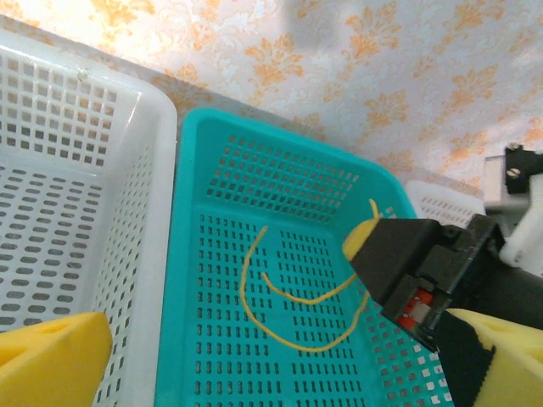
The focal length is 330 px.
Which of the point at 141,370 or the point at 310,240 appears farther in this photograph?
the point at 310,240

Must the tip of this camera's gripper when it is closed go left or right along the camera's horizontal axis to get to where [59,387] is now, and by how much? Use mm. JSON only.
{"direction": "left", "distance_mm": 48}

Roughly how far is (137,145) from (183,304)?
170 mm

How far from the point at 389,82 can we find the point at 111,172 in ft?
0.979

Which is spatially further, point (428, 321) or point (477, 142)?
point (477, 142)

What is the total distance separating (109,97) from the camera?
0.948ft

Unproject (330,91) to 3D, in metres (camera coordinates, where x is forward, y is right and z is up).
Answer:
(0.351, 0.066, 0.118)

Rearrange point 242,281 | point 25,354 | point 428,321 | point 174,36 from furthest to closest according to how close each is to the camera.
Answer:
point 242,281 > point 174,36 > point 428,321 > point 25,354

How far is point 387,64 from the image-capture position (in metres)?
0.332

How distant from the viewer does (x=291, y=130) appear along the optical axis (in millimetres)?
384

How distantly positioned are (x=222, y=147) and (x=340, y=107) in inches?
5.47

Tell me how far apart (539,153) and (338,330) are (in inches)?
9.77

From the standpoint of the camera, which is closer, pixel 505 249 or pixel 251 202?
pixel 505 249

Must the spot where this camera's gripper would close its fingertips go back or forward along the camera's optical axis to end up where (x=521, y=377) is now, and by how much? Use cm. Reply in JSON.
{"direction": "back", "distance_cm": 3.1}

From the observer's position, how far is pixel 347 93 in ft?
1.164

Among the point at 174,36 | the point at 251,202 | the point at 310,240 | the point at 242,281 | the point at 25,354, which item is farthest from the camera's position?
the point at 310,240

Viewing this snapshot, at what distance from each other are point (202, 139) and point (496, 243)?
9.70 inches

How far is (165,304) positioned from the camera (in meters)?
0.185

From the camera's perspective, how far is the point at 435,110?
38.3 centimetres

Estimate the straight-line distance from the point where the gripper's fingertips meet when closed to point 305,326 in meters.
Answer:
0.263

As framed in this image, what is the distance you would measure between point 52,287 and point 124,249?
73mm

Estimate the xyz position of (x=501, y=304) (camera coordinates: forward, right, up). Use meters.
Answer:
(0.149, 0.106, -0.045)

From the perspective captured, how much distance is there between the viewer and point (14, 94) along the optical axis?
10.82 inches

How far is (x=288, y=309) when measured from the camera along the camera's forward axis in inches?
13.41

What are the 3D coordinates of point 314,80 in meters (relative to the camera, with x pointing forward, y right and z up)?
(0.339, 0.048, 0.126)

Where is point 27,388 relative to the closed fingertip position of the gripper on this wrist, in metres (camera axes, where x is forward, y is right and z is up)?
(-0.028, -0.049, -0.002)

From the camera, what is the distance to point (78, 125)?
300mm
